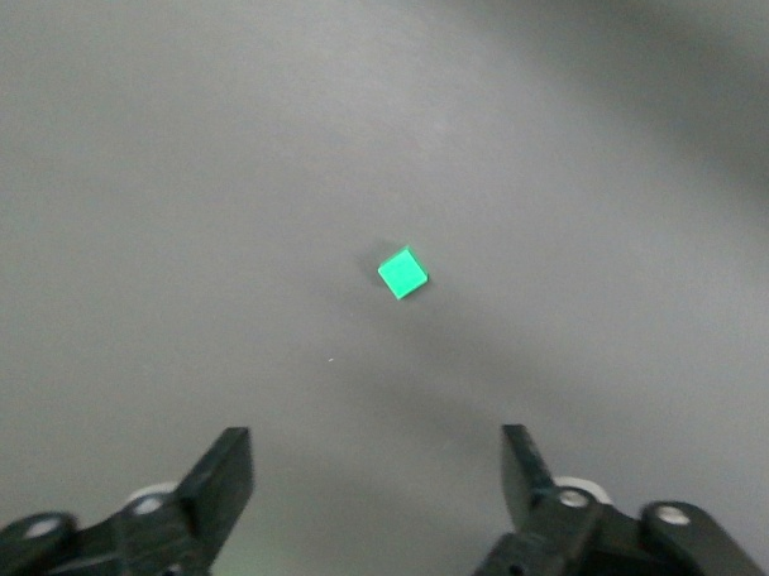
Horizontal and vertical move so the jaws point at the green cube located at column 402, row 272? Shift it 0cm right and 4cm up.
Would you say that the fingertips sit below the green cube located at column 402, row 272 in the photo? Yes.
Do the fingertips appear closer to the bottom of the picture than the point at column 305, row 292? Yes.
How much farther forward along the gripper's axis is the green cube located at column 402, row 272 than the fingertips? The green cube located at column 402, row 272 is 34cm ahead.
